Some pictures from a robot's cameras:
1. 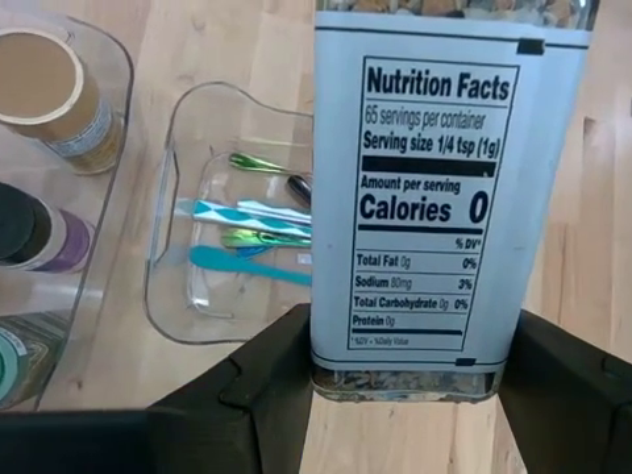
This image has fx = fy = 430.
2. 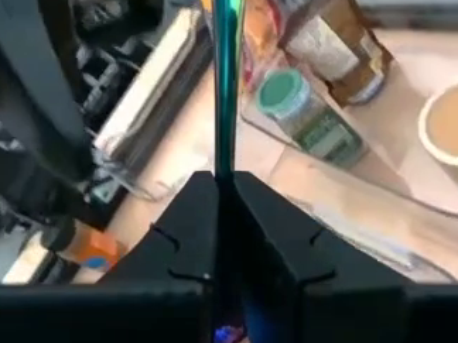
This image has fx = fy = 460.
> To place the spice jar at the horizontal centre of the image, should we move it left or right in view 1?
right
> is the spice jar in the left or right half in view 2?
right
